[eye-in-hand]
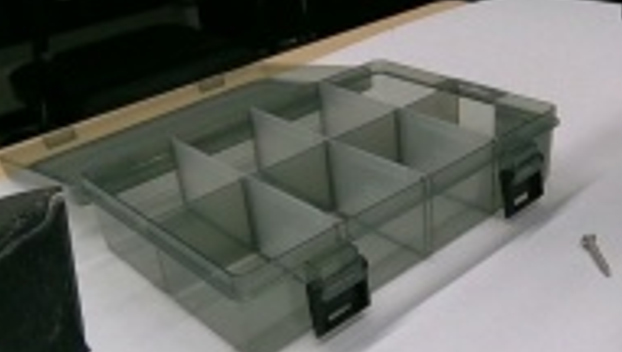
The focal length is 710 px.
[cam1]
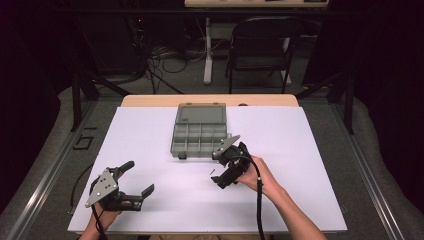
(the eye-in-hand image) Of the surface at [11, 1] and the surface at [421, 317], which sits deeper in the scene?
That would be the surface at [11, 1].

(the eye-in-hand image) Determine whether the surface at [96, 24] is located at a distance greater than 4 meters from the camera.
nope

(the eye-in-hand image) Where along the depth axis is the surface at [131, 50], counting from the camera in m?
It's about 1.44 meters away.

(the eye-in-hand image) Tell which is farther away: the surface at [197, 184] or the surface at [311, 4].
My answer is the surface at [311, 4].

